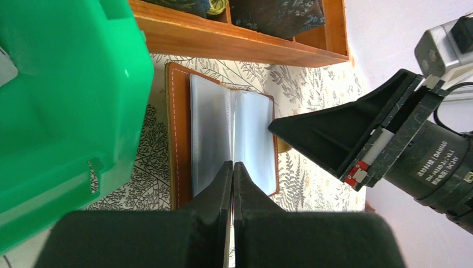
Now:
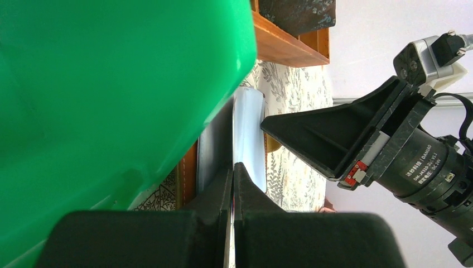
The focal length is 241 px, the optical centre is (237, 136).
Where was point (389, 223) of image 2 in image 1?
[445, 232]
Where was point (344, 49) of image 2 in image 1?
[377, 43]
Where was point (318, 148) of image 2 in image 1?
[322, 146]
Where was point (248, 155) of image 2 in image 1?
[250, 155]
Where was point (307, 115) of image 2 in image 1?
[312, 116]
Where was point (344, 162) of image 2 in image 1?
[347, 162]
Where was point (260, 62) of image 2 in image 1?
[267, 66]
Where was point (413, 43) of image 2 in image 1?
[428, 31]
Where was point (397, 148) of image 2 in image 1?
[402, 145]
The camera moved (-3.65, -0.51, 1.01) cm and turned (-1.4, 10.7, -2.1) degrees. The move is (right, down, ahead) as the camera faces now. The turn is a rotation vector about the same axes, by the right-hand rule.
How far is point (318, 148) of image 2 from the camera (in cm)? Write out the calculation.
Match in image 1: (322, 146)
Lens distortion: small
With the camera's turn undone = (322, 146) rotated by (1.4, -10.7, 2.1) degrees = (274, 142)
Shift in x = 274 - 318 = -44 px
Pixels from centre = 274 - 237 = 37 px
Depth = (focal length × move right - pixels from centre × move ahead) / shift = (241 × (-3.65) - 37 × 1.01) / (-44) = (-879.65 - 37.37) / (-44) = -917.02 / (-44) = 20.8 cm
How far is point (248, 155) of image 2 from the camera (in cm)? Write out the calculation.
Match in image 1: (250, 155)
Lens distortion: small
With the camera's turn undone = (250, 155) rotated by (1.4, -10.7, 2.1) degrees = (204, 149)
Shift in x = 204 - 248 = -44 px
Pixels from centre = 204 - 237 = -33 px
Depth = (focal length × move right - pixels from centre × move ahead) / shift = (241 × (-3.65) - (-33) × 1.01) / (-44) = (-879.65 - (-33.33)) / (-44) = -846.32 / (-44) = 19.2 cm
